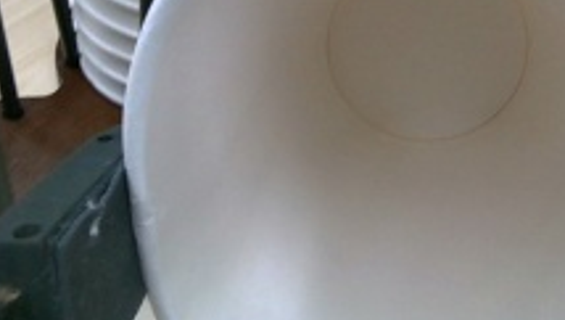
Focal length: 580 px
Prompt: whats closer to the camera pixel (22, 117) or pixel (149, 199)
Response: It's pixel (149, 199).

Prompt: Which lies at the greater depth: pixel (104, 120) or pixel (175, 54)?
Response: pixel (104, 120)

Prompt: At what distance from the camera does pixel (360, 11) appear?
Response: I'd say 12.9 cm.

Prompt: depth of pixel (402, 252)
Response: 11.1 cm.

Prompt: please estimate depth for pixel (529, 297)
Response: 9.3 cm or so.

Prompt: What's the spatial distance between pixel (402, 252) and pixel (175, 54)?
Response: Looks like 6.0 cm.

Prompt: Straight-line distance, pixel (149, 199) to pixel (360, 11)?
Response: My estimate is 7.1 cm.

